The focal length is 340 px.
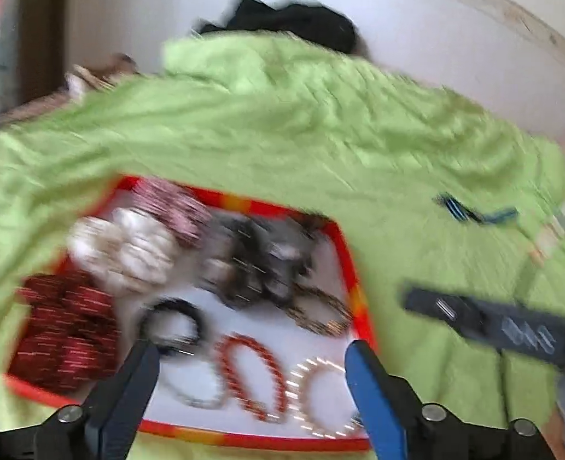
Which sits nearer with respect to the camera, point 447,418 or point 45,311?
point 447,418

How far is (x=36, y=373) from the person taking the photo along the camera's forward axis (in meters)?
0.15

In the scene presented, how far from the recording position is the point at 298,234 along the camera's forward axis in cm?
27.5

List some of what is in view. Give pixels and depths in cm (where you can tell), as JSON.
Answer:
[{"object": "crumpled lime-green sheet", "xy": [310, 127], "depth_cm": 67.0}, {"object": "shallow red-rimmed tray", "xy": [360, 315], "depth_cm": 28.8}, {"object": "pale pearl bracelet", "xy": [324, 398]}]

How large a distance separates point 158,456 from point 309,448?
95 millimetres

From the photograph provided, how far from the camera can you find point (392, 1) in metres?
0.77

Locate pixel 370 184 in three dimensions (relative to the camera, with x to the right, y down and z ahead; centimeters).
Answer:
(15.1, -8.0, 56.4)

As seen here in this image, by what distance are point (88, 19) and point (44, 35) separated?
18.7 centimetres

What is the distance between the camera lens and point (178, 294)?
26.5cm

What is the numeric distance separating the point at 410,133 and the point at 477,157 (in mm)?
180

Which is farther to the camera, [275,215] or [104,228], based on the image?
[275,215]

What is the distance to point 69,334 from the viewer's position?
0.18 metres

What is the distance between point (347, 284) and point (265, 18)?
712mm

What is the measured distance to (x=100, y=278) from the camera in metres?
0.23

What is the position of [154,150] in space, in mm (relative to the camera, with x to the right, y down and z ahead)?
(-180, -116, 448)

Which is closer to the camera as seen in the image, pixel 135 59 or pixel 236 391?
pixel 236 391

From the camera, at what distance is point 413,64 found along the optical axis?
2.863 ft

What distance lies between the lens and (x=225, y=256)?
26.4 cm
